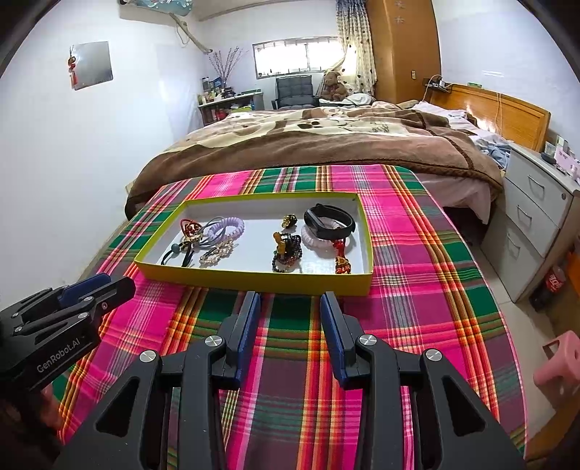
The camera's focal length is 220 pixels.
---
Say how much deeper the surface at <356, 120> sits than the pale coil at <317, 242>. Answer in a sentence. Along the depth axis, the surface at <356, 120> lies beyond the pale coil at <317, 242> by 76.6 cm.
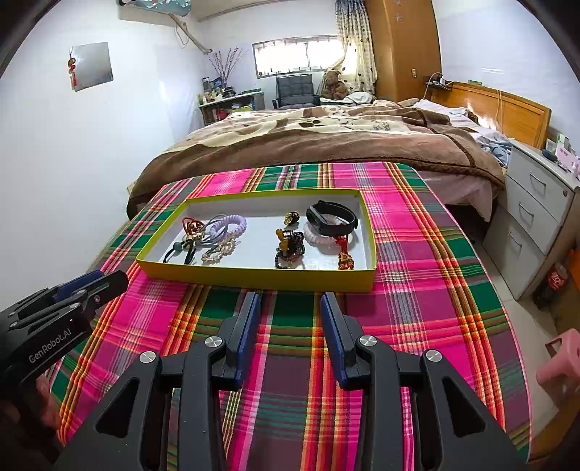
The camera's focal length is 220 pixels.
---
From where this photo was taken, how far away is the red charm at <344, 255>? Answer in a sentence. The range from the camera to the red charm at <344, 255> is 23.3 cm.
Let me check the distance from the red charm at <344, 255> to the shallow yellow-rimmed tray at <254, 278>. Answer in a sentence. In the real scene, the red charm at <344, 255> and the shallow yellow-rimmed tray at <254, 278> are separated by 9.8 cm, point to point.
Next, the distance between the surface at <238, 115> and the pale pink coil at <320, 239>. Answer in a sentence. Measured in 3D, the distance from the surface at <238, 115> to the pale pink coil at <320, 239> is 171.2 cm.
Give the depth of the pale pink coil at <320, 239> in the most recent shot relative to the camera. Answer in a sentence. Measured from the camera, the pale pink coil at <320, 239> in the most recent shot is 25.9 cm away.
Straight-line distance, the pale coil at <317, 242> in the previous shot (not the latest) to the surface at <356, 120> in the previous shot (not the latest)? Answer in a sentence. The pale coil at <317, 242> in the previous shot (not the latest) and the surface at <356, 120> in the previous shot (not the latest) are 105.9 cm apart.
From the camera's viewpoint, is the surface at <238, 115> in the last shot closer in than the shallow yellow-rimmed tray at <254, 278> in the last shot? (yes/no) No
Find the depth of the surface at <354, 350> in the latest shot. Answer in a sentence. The depth of the surface at <354, 350> in the latest shot is 7.1 cm.
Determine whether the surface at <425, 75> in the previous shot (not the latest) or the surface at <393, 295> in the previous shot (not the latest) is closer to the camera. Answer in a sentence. Between the surface at <425, 75> in the previous shot (not the latest) and the surface at <393, 295> in the previous shot (not the latest), the lens is nearest to the surface at <393, 295> in the previous shot (not the latest).
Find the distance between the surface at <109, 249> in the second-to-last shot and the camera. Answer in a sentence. The surface at <109, 249> in the second-to-last shot appears at a camera distance of 31.7 cm.
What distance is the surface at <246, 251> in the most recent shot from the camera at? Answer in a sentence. Looking through the camera, the surface at <246, 251> in the most recent shot is about 27.0 cm away.
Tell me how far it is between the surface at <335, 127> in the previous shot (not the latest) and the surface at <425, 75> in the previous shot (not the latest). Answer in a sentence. The surface at <425, 75> in the previous shot (not the latest) lies at a distance from the surface at <335, 127> in the previous shot (not the latest) of about 163.3 cm.
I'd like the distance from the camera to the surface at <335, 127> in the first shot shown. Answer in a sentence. Seen from the camera, the surface at <335, 127> in the first shot shown lies at a depth of 96.0 cm.
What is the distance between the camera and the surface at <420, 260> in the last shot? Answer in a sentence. In camera coordinates, the surface at <420, 260> in the last shot has a depth of 22.1 cm.
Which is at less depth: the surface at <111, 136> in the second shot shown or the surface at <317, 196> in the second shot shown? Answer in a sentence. Of the surface at <111, 136> in the second shot shown and the surface at <317, 196> in the second shot shown, nearest the camera position is the surface at <317, 196> in the second shot shown.
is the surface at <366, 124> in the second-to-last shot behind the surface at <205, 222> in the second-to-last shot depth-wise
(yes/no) Yes
